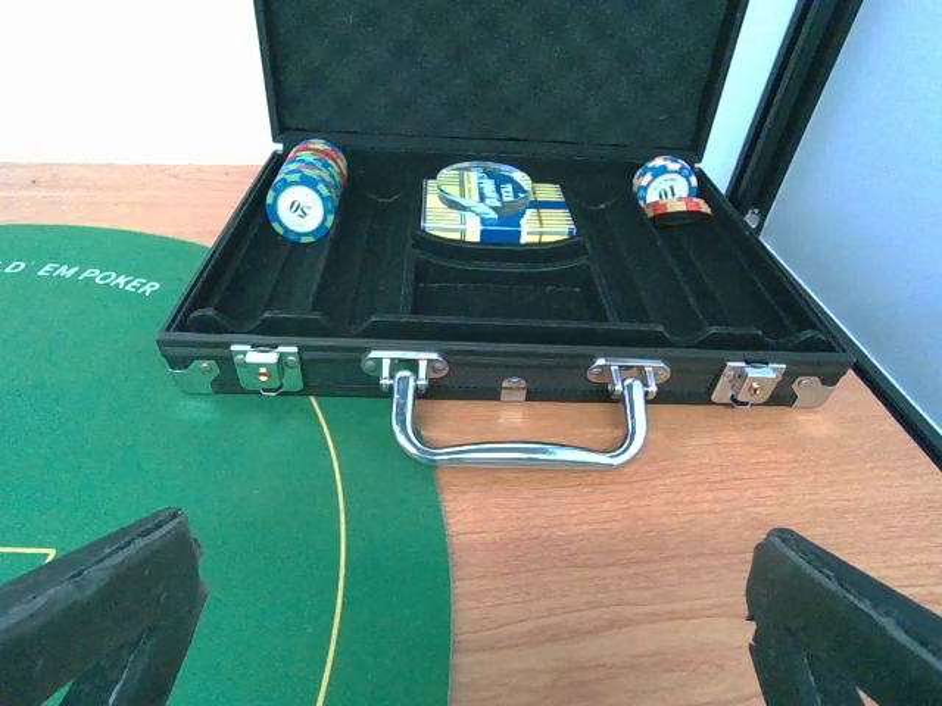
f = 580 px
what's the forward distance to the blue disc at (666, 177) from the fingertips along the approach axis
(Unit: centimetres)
31.4 cm

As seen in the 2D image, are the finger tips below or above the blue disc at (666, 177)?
below

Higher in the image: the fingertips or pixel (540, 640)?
the fingertips

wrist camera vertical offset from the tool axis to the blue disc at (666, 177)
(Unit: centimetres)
1.3 cm up

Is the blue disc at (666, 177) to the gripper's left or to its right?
right

